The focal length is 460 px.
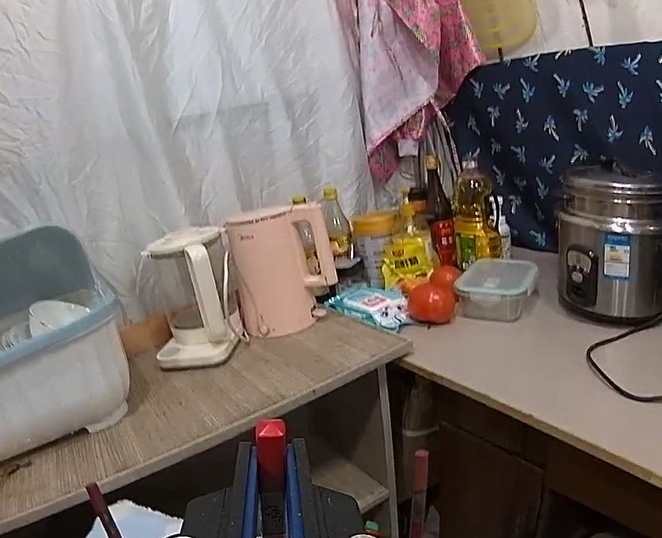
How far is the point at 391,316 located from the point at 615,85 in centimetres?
73.3

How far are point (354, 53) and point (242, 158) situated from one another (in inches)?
16.87

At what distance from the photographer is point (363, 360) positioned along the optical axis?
2.423 feet

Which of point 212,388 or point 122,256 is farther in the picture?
point 122,256

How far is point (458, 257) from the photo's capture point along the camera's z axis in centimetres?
106.2

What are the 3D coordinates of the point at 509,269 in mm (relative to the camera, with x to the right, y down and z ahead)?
(367, -10, 912)

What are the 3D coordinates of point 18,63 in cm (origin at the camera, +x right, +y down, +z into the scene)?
(-55.8, -41.6, 66.8)

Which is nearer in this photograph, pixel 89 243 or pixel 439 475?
pixel 89 243

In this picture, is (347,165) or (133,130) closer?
(133,130)

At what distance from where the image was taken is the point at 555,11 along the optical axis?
0.97 meters

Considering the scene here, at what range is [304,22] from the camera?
103.7 cm

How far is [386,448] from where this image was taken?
0.86 meters

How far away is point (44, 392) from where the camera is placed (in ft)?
1.80

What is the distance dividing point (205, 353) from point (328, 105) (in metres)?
0.67

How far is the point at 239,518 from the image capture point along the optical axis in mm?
81

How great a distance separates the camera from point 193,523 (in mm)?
81

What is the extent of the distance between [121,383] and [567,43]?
125.5cm
